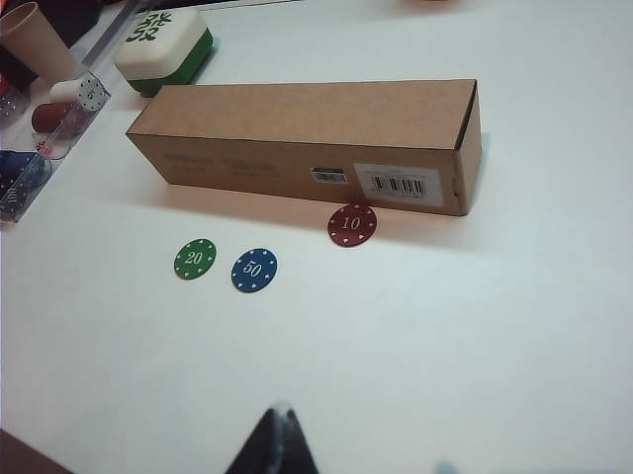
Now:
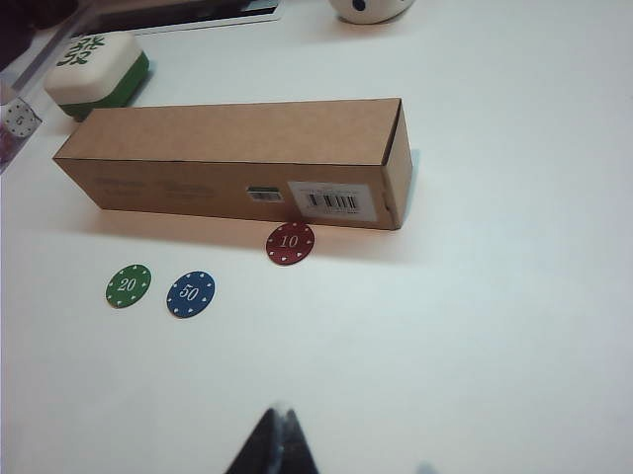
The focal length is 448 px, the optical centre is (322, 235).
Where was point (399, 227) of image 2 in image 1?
[465, 213]
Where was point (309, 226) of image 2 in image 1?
[371, 209]
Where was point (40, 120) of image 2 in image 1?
[108, 95]
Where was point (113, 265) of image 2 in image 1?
[180, 238]
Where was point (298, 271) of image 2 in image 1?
[359, 253]
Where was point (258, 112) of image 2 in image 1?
[326, 91]
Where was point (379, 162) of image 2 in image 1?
[451, 146]
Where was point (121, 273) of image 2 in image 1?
[188, 246]
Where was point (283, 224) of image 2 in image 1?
[345, 206]
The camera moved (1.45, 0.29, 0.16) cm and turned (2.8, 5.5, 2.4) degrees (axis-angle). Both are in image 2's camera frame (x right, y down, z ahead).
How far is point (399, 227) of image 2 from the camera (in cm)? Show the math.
In image 1: (465, 213)
Lens distortion: small
With the camera's turn undone = (465, 213) rotated by (-2.8, -5.5, -2.4) degrees = (418, 230)
Parallax in x = 418 − 399 = 19 px
Pixels from centre = 418 − 322 = 96 px
Depth = (focal length × move right − pixels from centre × move ahead) / parallax = (448 × 1.45 − 96 × 0.16) / 19 = (649.6 − 15.36) / 19 = 634.24 / 19 = 33.4 cm
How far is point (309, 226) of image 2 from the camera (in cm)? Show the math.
In image 1: (371, 209)
Lens distortion: small
With the camera's turn undone = (371, 209) rotated by (-2.8, -5.5, -2.4) degrees = (327, 230)
Parallax in x = 327 − 309 = 18 px
Pixels from centre = 327 − 322 = 5 px
Depth = (focal length × move right − pixels from centre × move ahead) / parallax = (448 × 1.45 − 5 × 0.16) / 18 = (649.6 − 0.8) / 18 = 648.8 / 18 = 36.0 cm
